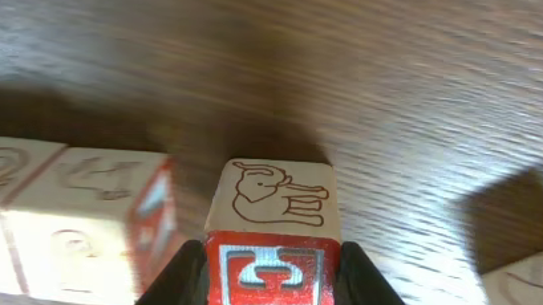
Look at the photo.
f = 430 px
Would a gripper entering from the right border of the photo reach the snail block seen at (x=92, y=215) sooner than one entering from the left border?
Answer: No.
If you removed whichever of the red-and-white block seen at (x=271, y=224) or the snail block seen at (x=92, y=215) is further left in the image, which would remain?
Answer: The red-and-white block.
